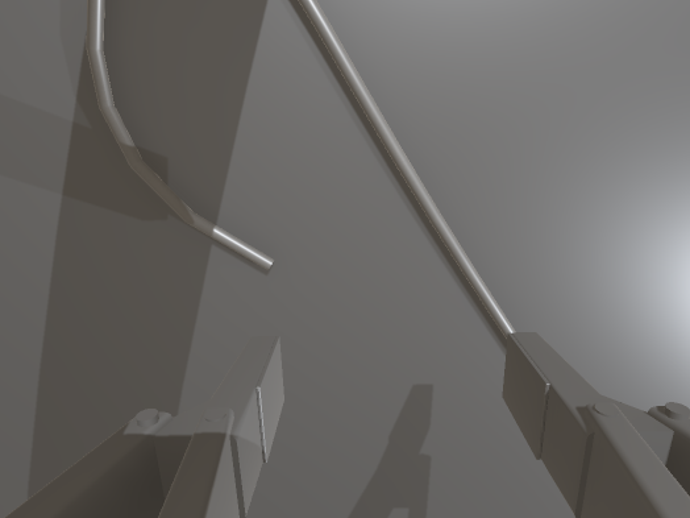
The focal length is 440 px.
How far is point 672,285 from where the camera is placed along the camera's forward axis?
197 millimetres

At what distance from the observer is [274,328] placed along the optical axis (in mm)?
204

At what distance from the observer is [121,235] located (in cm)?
18.9

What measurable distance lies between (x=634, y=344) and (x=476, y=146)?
4.88 inches

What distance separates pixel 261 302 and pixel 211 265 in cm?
2.7

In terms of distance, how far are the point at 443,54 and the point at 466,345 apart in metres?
0.12

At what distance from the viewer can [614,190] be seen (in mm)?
182

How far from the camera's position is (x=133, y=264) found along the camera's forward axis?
0.634 feet

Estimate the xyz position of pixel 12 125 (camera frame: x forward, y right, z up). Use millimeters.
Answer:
(174, -128, 51)

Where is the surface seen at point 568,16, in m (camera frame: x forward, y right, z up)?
(0.161, 0.081, 0.087)

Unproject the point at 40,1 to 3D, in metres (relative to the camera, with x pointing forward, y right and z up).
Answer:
(0.160, -0.107, 0.090)

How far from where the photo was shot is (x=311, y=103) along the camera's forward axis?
0.562 feet

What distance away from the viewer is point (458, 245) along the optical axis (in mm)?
186

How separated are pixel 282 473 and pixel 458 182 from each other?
0.17 metres

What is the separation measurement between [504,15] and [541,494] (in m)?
0.24

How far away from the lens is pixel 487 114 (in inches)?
6.79

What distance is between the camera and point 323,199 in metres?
0.18
